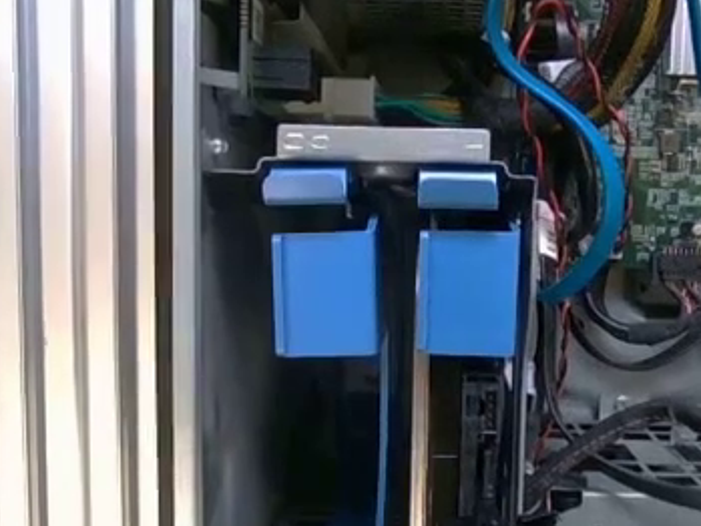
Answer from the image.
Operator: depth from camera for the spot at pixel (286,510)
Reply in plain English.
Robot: The distance between the lens and the spot at pixel (286,510) is 26.7 centimetres.
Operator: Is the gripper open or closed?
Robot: Can't tell, no gripper is clearly visible
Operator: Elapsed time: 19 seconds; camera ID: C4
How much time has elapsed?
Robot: The elapsed time is 19 seconds.
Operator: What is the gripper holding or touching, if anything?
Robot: No gripper can be clearly seen in the photo, so nothing can be seen being held or touched by one.
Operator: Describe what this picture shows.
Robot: The picture shows the inside of a computer case, with two blue plastic pieces in a dark bay, a green circuit board and a tangle of cables on the right, and a ridged silver surface on the left.
